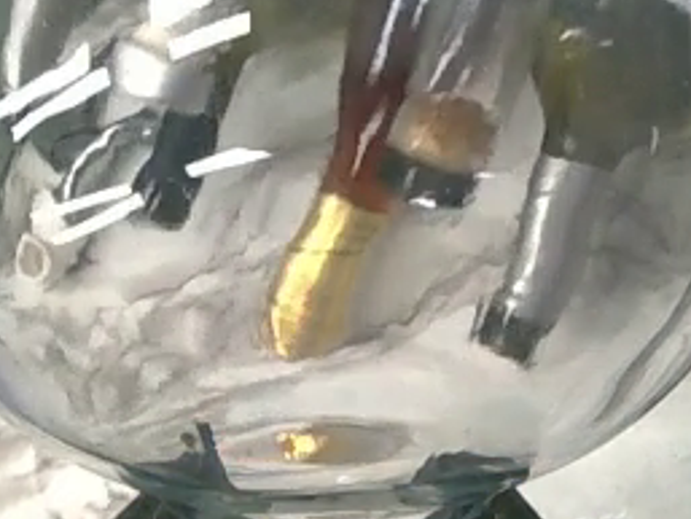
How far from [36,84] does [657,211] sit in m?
0.05

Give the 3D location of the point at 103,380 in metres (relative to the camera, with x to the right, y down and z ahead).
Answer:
(-0.020, 0.010, 0.089)

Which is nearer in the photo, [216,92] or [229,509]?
[216,92]

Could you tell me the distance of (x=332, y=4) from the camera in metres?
0.07

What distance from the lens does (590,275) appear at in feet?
0.29

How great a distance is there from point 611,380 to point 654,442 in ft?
0.94

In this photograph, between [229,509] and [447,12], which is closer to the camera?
[447,12]

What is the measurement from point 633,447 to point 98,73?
323 mm

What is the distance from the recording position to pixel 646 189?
3.50 inches

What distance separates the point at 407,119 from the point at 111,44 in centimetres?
2.2

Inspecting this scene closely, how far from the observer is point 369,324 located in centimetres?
8.5

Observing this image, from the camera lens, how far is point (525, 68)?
0.08m

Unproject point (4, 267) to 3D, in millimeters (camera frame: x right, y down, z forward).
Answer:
(-28, 1, 87)

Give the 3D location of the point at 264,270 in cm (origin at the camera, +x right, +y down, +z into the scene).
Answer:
(-0.6, 0.1, 8.3)

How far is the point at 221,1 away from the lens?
0.07 meters

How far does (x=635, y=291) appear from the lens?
0.299 ft

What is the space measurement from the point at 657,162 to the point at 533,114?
0.01m

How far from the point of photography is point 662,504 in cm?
35.8

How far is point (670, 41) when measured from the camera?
3.46 inches
